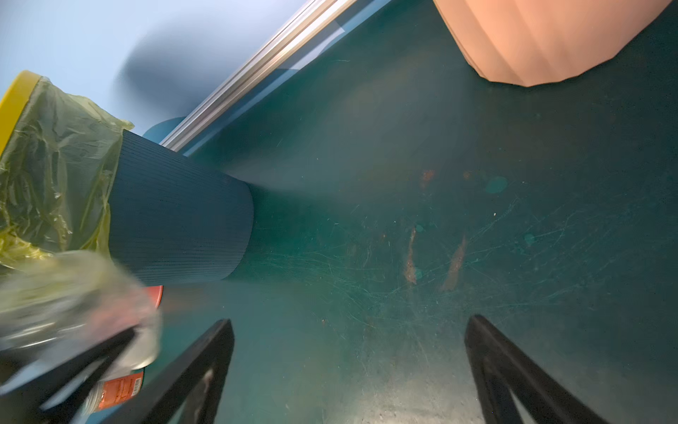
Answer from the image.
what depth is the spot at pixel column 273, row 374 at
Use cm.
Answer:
33.9 centimeters
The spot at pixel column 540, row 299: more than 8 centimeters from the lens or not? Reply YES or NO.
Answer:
YES
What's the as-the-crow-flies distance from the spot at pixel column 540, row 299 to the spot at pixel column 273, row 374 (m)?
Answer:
0.337 meters
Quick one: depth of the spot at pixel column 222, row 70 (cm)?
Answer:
48.1 centimeters
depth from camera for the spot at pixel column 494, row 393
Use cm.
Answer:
7.8 centimeters
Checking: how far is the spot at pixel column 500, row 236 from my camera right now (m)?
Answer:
0.224 meters
